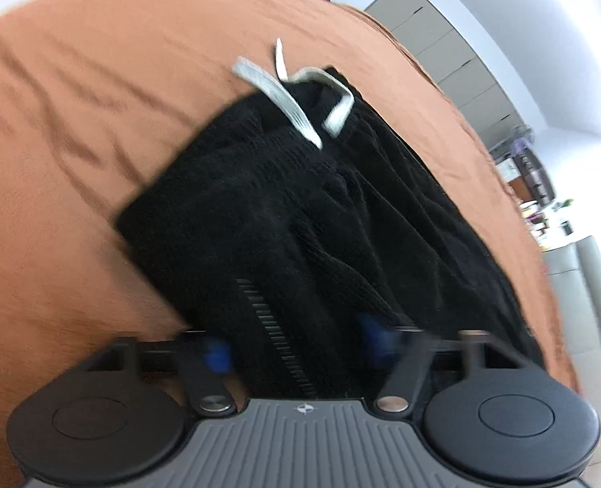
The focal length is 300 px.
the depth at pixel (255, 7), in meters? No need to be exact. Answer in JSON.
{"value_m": 0.32}

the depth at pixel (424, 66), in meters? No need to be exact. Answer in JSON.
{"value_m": 2.85}

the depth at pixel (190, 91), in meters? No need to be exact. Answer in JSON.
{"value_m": 0.17}

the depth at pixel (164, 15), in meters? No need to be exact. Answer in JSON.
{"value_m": 0.19}

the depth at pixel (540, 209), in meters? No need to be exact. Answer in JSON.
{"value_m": 2.04}

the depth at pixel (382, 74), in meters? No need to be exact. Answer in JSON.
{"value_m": 0.56}

